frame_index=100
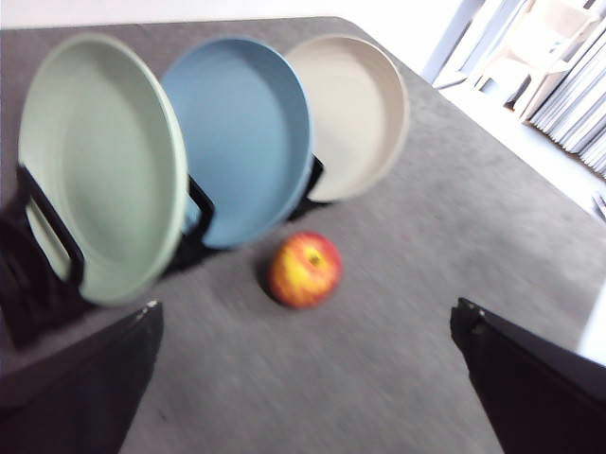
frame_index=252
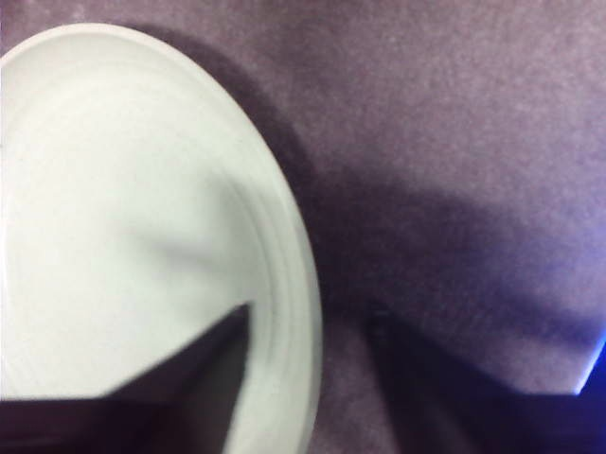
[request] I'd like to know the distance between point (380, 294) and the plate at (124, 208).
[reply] Around 4.2 inches.
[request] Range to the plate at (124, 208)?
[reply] That's 6.8 inches.
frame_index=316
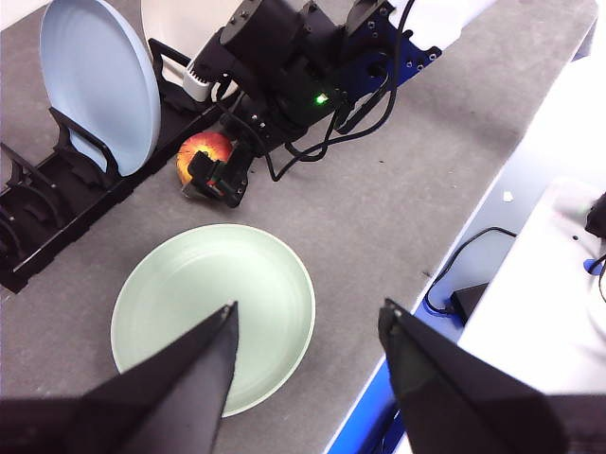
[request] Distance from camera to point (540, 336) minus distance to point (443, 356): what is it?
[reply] About 13.1 inches further away.
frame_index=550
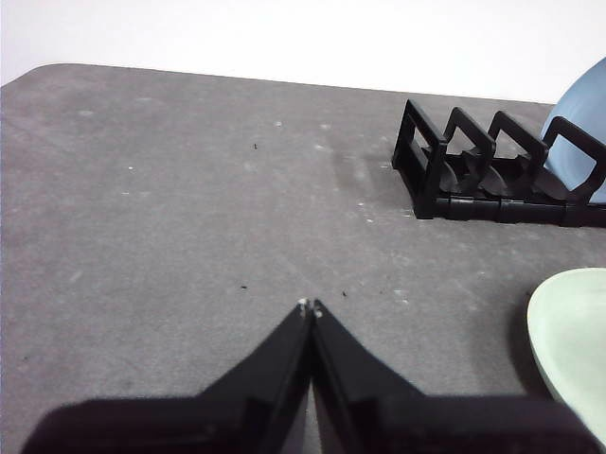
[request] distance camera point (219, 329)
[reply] I'd say 10.8 inches.
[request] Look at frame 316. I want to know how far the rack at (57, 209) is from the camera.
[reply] 19.4 inches, roughly.
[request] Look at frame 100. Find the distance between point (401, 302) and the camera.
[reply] Approximately 20.2 inches.
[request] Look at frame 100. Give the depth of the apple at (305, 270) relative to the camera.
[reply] 16.1 inches from the camera.
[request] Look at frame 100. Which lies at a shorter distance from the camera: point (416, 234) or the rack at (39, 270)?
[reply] Pretty sure it's the rack at (39, 270).
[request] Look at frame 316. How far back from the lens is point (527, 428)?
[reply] It's about 2.4 inches away.
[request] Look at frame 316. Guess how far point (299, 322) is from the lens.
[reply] 17.0 inches or so.
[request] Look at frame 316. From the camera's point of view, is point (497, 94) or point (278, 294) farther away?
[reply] Point (497, 94), by depth.
